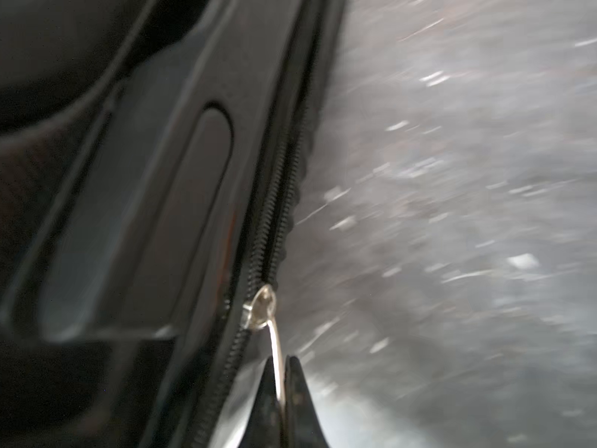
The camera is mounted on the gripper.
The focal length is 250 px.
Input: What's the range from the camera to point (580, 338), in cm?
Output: about 14.6 cm
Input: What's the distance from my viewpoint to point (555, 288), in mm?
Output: about 156 mm
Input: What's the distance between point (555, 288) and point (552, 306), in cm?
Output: about 1.1 cm
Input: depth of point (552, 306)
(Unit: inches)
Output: about 6.0 in
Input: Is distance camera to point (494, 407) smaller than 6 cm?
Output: no
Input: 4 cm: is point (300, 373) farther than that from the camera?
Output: yes
